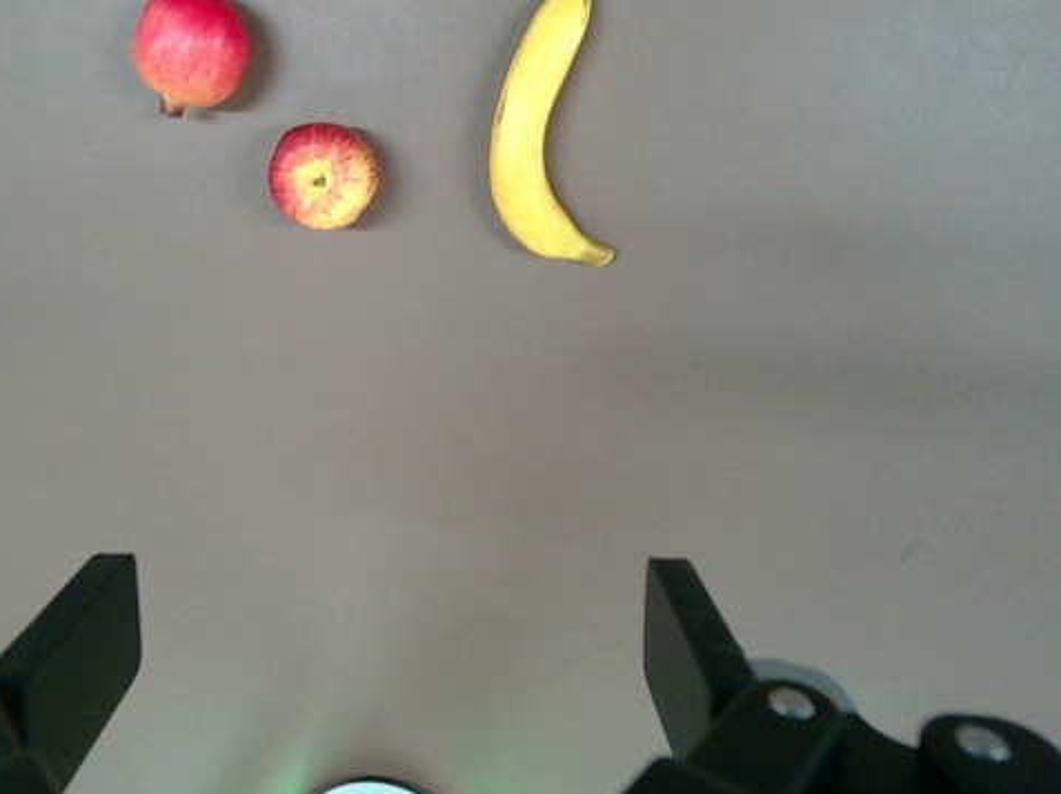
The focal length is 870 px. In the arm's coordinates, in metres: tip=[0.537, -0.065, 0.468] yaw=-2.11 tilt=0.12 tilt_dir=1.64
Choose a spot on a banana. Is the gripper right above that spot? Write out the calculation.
Banana: at (534, 216)
Going straight down, the gripper lands at: (495, 259)
Offset right in the picture: about 0.028 m
Offset up in the picture: about 0.034 m
Picture right, in the arm's axes = (cos(yaw), sin(yaw)) = (cos(-2.11), sin(-2.11)) = (-0.513, -0.858)
Picture up, in the arm's axes = (-sin(yaw), cos(yaw)) = (0.858, -0.513)
Move = offset right * picture right + offset up * picture up = 0.028 * (-0.513, -0.858) + 0.034 * (0.858, -0.513) = (0.015, -0.041) m
Goal = tip + move = (0.537, -0.065) + (0.015, -0.041) = (0.552, -0.106) m
Distance to move = sqrt(0.015^2 + (-0.041)^2) = 0.044 m
Lined up (within 0.02 m)? 0.044 >= 0.02, so no
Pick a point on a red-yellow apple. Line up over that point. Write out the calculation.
Red-yellow apple: at (321, 165)
Going straight down, the gripper lands at: (495, 259)
Offset right in the picture: about -0.111 m
Offset up in the picture: about 0.072 m
Picture right, in the arm's axes = (cos(yaw), sin(yaw)) = (cos(-2.11), sin(-2.11)) = (-0.513, -0.858)
Picture up, in the arm's axes = (-sin(yaw), cos(yaw)) = (0.858, -0.513)
Move = offset right * picture right + offset up * picture up = -0.111 * (-0.513, -0.858) + 0.072 * (0.858, -0.513) = (0.119, 0.058) m
Goal = tip + move = (0.537, -0.065) + (0.119, 0.058) = (0.656, -0.007) m
Distance to move = sqrt(0.119^2 + 0.058^2) = 0.132 m
Already lined up (within 0.02 m)? 0.132 >= 0.02, so no
